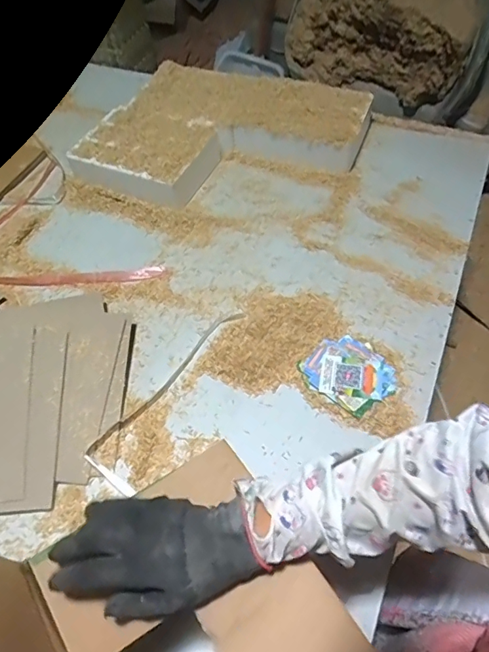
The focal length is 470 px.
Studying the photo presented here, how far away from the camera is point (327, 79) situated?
178.3 cm

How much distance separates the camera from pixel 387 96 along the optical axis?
5.555ft

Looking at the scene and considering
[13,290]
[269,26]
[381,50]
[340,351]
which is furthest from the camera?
[269,26]

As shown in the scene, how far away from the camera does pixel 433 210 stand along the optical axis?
2.904 ft

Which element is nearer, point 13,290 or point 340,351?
point 340,351

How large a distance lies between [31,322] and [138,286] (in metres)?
0.177

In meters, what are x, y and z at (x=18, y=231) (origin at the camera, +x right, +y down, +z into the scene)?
(-0.422, -0.176, 0.886)

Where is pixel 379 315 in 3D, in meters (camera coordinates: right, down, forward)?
(0.209, -0.016, 0.733)

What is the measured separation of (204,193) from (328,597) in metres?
0.751

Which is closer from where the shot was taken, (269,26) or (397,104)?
(397,104)

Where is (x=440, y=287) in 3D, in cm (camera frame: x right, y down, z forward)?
(31.2, -6.1, 75.7)

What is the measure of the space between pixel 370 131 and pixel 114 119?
1.775 ft

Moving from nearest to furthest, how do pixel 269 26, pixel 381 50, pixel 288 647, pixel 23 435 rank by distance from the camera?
pixel 288 647, pixel 23 435, pixel 381 50, pixel 269 26

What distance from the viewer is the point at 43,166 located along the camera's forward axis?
1.009 metres

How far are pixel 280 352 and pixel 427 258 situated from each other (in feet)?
1.040

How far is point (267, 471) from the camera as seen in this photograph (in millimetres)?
603

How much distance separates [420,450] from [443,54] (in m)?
1.509

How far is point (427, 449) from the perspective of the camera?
1.088 feet

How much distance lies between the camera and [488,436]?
1.020ft

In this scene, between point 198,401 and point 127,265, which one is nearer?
point 198,401

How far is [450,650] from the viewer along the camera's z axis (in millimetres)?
408

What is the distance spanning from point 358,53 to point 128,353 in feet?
4.865

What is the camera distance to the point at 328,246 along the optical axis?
832 millimetres
